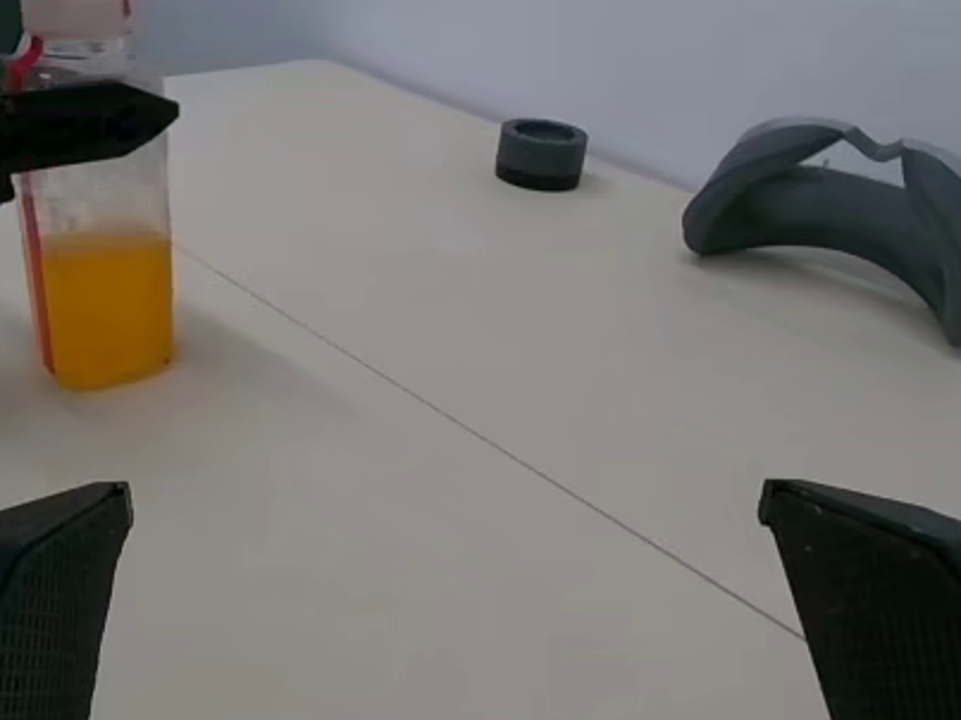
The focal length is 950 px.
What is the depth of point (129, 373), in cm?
41.2
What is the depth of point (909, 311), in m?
0.545
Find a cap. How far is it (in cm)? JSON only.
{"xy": [65, 5], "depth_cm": 31.2}
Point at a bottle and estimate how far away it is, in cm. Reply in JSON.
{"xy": [91, 218], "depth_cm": 36.4}
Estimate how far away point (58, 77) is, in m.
0.327
